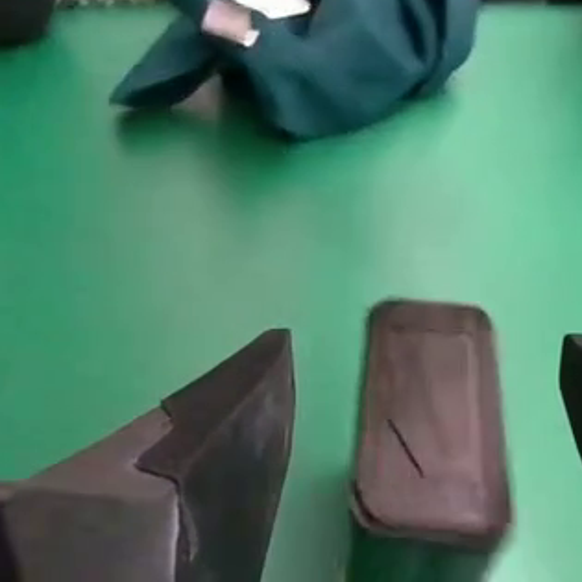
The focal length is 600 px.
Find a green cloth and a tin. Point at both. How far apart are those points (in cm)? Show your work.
Green cloth: at (315, 10), depth ~ 37.6 cm
Tin: at (424, 416), depth ~ 12.5 cm
Difference across the image ~ 19.3 cm
Depth difference = 37.6 - 12.5 = 25.1 cm
Straight-line distance = sqrt(difference across the image**2 + depth difference**2) = sqrt(19.3**2 + 25.1**2) = 31.7 cm
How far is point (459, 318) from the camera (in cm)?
14.5
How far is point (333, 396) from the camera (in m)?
0.223
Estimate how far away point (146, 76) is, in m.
0.345
